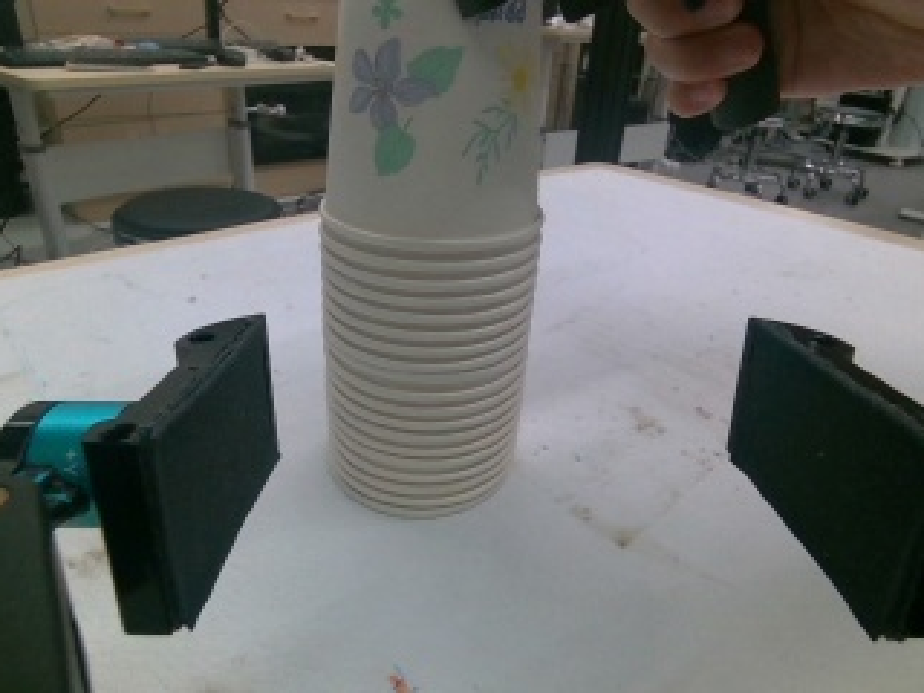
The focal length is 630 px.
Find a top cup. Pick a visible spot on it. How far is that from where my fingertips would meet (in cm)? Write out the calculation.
Where the fingertips would meet: at (501, 387), depth: about 11.4 cm
Top cup: at (437, 88), depth: about 16.0 cm
Ahead = object depth - fingertip depth = 16.0 - 11.4 = 4.6 cm
Right of the fingertips: about -1.2 cm
Down from the fingertips: about -7.3 cm
Straight-line distance = sqrt(ahead^2 + right^2 + down^2) = sqrt(4.6^2 + (-1.2)^2 + (-7.3)^2) = 8.7 cm
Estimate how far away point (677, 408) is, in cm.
28.9
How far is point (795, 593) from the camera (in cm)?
19.9
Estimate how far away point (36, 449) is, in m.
0.065
